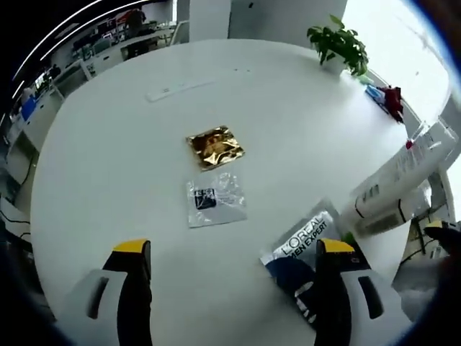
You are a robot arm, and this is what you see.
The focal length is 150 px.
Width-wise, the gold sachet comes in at 2 inches.
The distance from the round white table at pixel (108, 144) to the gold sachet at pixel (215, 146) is 8 inches.
